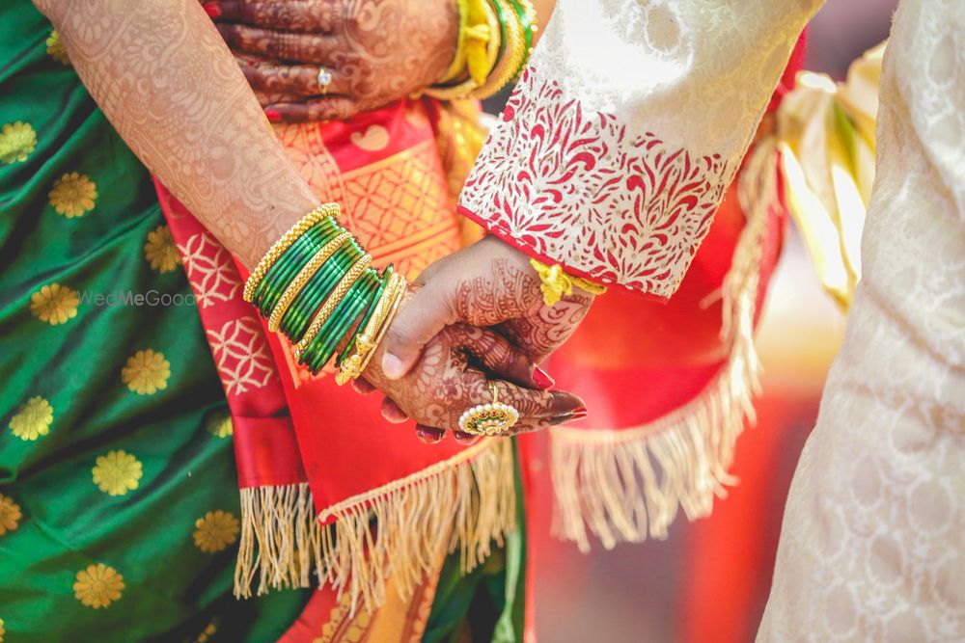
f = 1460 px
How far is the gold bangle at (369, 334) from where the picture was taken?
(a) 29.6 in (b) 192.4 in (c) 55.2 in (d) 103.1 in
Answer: (a)
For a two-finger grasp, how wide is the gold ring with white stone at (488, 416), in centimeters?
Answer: 3.0 cm
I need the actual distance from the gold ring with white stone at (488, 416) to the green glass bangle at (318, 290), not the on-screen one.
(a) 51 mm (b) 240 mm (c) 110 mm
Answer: (c)
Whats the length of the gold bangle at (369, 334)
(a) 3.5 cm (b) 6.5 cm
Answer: (b)
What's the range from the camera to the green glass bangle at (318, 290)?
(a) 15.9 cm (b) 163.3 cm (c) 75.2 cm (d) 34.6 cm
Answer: (c)
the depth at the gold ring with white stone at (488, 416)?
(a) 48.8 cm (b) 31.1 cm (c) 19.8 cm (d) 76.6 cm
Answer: (d)
